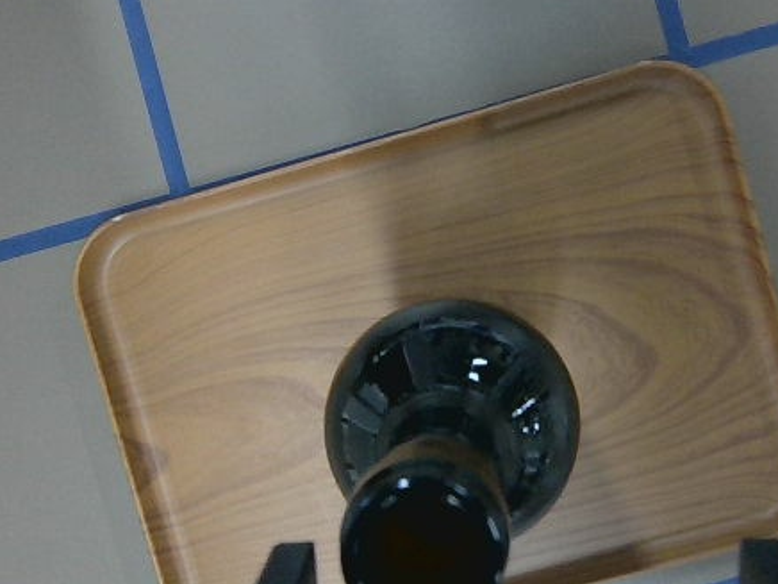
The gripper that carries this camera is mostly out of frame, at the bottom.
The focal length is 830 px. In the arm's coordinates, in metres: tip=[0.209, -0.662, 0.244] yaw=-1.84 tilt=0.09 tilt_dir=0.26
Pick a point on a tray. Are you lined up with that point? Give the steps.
Tray: pixel (584, 208)
Spot straight below the gripper: (509, 380)
Gap right in the image ≈ 0.036 m
Gap up in the image ≈ 0.084 m
Image right, in the arm's axes = (cos(yaw), sin(yaw)) = (cos(-1.84), sin(-1.84)) = (-0.266, -0.964)
Image up, in the arm's axes = (-sin(yaw), cos(yaw)) = (0.964, -0.266)
Move = gap right × image right + gap up × image up = 0.036 × (-0.266, -0.964) + 0.084 × (0.964, -0.266) = (0.071, -0.057) m
Target = tip + move = (0.209, -0.662) + (0.071, -0.057) = (0.280, -0.719) m
Distance to move = √(0.071² + (-0.057)²) = 0.091 m
Lined up (within 0.02 m)? 0.091 ≥ 0.02, so no
